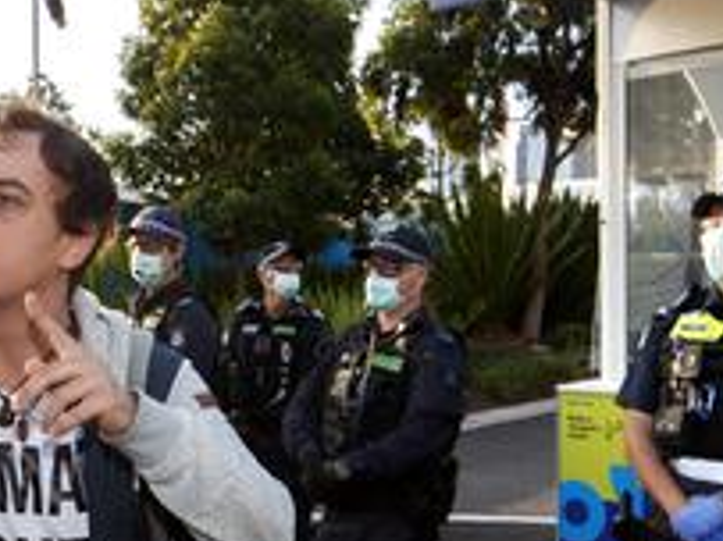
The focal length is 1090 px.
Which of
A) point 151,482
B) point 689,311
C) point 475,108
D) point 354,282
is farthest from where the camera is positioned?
point 475,108

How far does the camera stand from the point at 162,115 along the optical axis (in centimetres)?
1647

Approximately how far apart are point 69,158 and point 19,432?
42 cm

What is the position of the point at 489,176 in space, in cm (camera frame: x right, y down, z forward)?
(167, -123, 1479)

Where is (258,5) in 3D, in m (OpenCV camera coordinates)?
(-1.61, -3.99, 16.63)

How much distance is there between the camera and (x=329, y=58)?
17.2 metres

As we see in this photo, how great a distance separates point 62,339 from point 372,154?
54.0 feet

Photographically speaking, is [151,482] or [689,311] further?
[689,311]

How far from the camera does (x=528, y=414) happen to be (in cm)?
1316

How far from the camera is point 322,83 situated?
16943mm

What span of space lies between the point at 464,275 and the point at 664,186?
310 inches

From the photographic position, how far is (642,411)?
3469mm

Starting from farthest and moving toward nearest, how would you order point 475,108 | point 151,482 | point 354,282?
point 475,108 → point 354,282 → point 151,482

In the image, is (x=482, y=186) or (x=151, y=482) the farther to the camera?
(x=482, y=186)

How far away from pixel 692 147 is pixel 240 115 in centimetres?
1026

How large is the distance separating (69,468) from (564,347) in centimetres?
1482

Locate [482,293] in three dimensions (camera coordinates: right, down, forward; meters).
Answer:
(1.60, 0.34, 14.90)

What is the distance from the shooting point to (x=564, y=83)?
16.4 metres

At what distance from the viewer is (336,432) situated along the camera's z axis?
3.91 metres

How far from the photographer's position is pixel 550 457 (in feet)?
34.4

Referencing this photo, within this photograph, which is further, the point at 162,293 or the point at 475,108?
the point at 475,108

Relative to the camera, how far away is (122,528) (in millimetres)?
1562

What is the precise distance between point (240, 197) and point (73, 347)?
1469 centimetres
